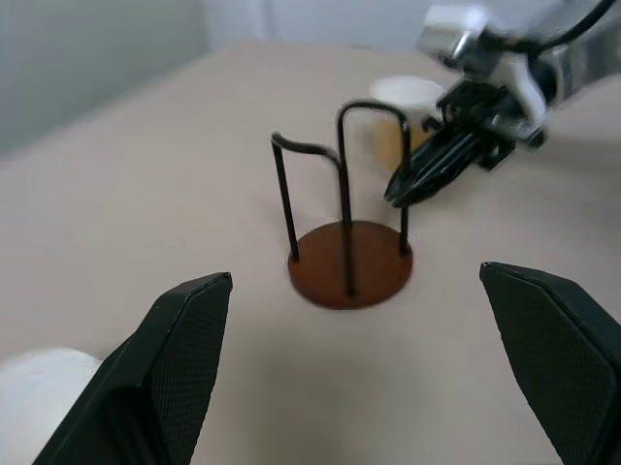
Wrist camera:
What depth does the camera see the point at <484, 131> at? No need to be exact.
28cm

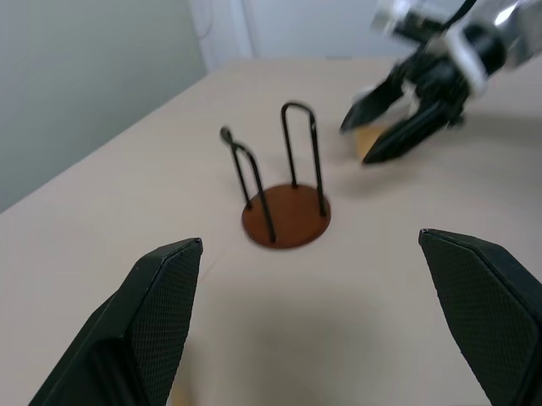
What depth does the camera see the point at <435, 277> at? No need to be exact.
10cm

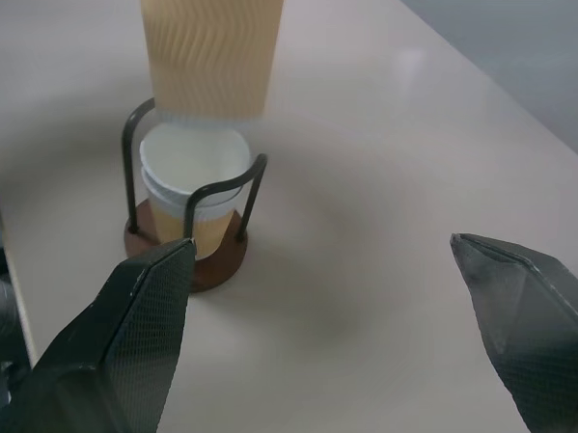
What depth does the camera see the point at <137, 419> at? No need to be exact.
7cm

